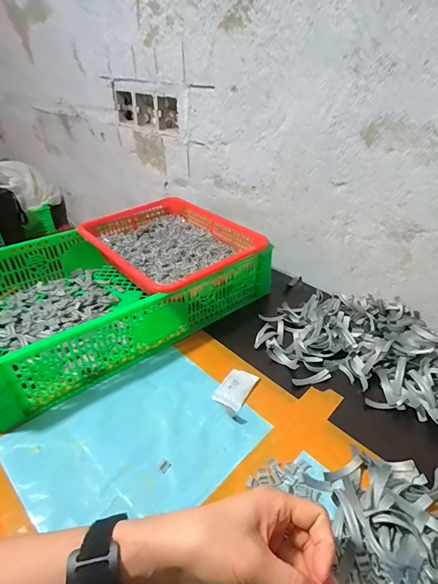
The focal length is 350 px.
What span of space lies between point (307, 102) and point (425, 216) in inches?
10.00

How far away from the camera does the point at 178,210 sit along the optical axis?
2.481 ft

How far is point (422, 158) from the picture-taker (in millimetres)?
472

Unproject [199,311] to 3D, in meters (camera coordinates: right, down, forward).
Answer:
(-0.032, 0.032, 0.567)

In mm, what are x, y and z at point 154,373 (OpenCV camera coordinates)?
(-89, 115, 487)

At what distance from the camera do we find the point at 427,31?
41.5 centimetres

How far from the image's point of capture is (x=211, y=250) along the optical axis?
2.153 ft

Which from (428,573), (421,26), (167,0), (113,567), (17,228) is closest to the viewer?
(113,567)

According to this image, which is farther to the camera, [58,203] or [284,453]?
[58,203]

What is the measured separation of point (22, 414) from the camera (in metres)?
0.429

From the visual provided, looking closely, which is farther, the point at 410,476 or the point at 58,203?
the point at 58,203

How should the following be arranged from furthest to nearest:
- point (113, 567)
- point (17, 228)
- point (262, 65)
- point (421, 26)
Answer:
point (17, 228) → point (262, 65) → point (421, 26) → point (113, 567)

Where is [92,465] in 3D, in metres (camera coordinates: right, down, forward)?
(-0.136, 0.188, 0.375)

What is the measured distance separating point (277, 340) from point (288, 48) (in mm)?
453

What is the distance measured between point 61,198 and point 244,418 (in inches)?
50.89

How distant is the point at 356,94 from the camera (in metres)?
0.502

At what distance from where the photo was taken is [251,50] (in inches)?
23.26

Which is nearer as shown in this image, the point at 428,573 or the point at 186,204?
the point at 428,573

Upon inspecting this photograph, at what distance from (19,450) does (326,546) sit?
334mm

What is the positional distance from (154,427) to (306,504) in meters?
0.210

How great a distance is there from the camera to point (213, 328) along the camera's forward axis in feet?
1.879

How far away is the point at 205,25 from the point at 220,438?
69.1 cm

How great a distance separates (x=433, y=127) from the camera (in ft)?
1.473
